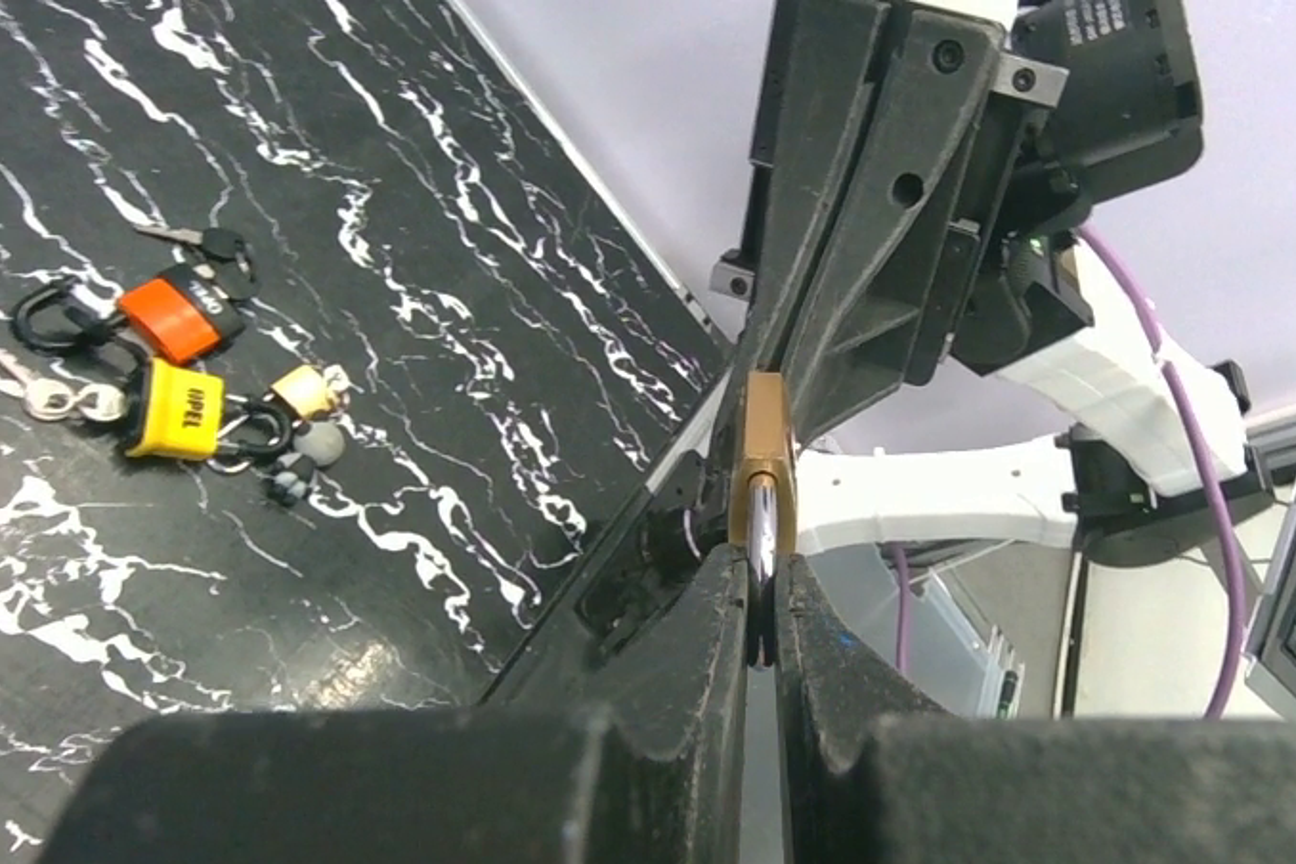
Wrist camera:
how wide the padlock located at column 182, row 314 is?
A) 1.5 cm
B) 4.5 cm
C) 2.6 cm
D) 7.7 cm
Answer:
B) 4.5 cm
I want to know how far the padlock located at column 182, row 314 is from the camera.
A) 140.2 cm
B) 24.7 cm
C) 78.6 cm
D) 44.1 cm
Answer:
D) 44.1 cm
